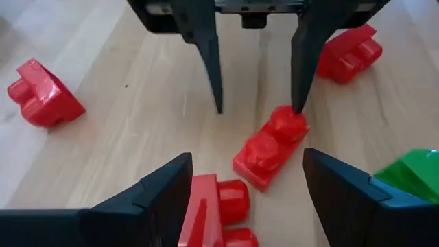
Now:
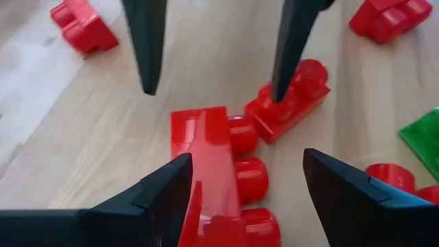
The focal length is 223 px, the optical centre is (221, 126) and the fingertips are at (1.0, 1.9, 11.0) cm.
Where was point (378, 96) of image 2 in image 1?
[349, 138]
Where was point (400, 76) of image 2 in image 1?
[366, 114]
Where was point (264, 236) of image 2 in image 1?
out of view
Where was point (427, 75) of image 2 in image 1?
[389, 110]
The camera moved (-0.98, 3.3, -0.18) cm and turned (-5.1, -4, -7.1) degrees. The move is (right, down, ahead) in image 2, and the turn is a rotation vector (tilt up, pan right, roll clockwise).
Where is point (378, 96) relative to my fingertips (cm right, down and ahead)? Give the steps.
In image 1: (349, 138)
Lens distortion: small
Without the rotation = (349, 138) rotated by (5.1, 4, 7.1) degrees = (369, 136)
Shift in y = 136 - 96 = 40 px
Pixels from centre = 136 - 126 = 10 px
Depth = (focal length * move down - pixels from centre * move ahead) / shift = (223 * 3.3 - 10 * (-0.18)) / 40 = (735.9 - (-1.8)) / 40 = 737.7 / 40 = 18.4 cm
Right of the camera ~ 13.2 cm
Down from the camera ~ -2.5 cm
Offset = (right, down, depth) - fingertips = (13.2, -2.5, 18.4) - (1.0, 1.9, 11.0) = (12.2, -4.4, 7.4) cm
Would closing now pinch that exact spot? no
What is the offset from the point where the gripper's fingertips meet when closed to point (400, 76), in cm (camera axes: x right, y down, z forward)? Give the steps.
In image 1: (366, 114)
Lens distortion: small
Without the rotation = (366, 114) rotated by (5.1, 4, 7.1) degrees = (392, 113)
Shift in y = 113 - 76 = 37 px
Pixels from centre = 113 - 126 = -13 px
Depth = (focal length * move down - pixels from centre * move ahead) / shift = (223 * 3.3 - (-13) * (-0.18)) / 37 = (735.9 - 2.34) / 37 = 733.56 / 37 = 19.8 cm
Right of the camera ~ 16.2 cm
Down from the camera ~ -4.5 cm
Offset = (right, down, depth) - fingertips = (16.2, -4.5, 19.8) - (1.0, 1.9, 11.0) = (15.2, -6.4, 8.8) cm
Would closing now pinch that exact spot? no
